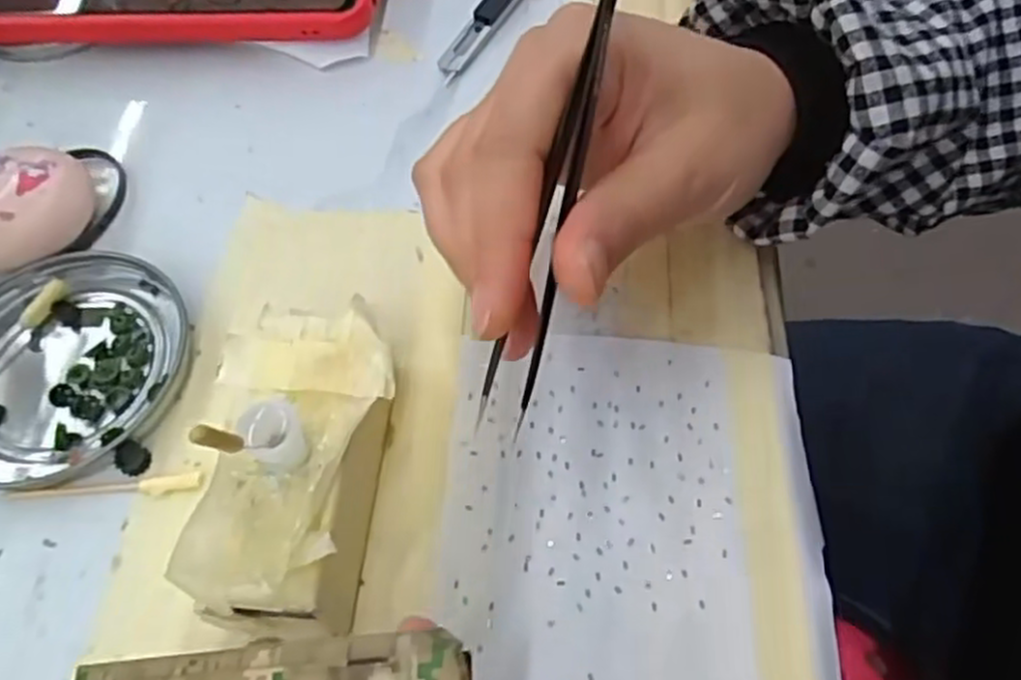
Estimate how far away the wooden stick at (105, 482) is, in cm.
22.6
